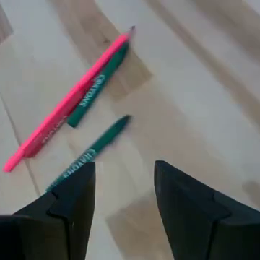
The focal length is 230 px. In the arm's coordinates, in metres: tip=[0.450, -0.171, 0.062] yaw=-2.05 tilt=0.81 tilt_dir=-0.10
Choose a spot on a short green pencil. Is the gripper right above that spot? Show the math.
Short green pencil: pixel (89, 153)
Going straight down, the gripper lands at: (151, 191)
Error right in the picture ~ -0.045 m
Error up in the picture ~ 0.030 m
Picture right, in the arm's axes = (cos(yaw), sin(yaw)) = (cos(-2.05), sin(-2.05)) = (-0.461, -0.887)
Picture up, in the arm's axes = (-sin(yaw), cos(yaw)) = (0.887, -0.461)
Move = error right * picture right + error up * picture up = -0.045 * (-0.461, -0.887) + 0.030 * (0.887, -0.461) = (0.047, 0.026) m
Goal = tip + move = (0.450, -0.171) + (0.047, 0.026) = (0.497, -0.145) m
Length of the move = sqrt(0.047**2 + 0.026**2) = 0.054 m
Lined up (within 0.02 m)? 0.054 >= 0.02, so no
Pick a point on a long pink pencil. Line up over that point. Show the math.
Long pink pencil: pixel (64, 108)
Going straight down, the gripper lands at: (151, 191)
Error right in the picture ~ -0.070 m
Error up in the picture ~ 0.073 m
Picture right, in the arm's axes = (cos(yaw), sin(yaw)) = (cos(-2.05), sin(-2.05)) = (-0.461, -0.887)
Picture up, in the arm's axes = (-sin(yaw), cos(yaw)) = (0.887, -0.461)
Move = error right * picture right + error up * picture up = -0.070 * (-0.461, -0.887) + 0.073 * (0.887, -0.461) = (0.097, 0.028) m
Goal = tip + move = (0.450, -0.171) + (0.097, 0.028) = (0.547, -0.143) m
Length of the move = sqrt(0.097**2 + 0.028**2) = 0.101 m
Already lined up (within 0.02 m)? 0.101 >= 0.02, so no
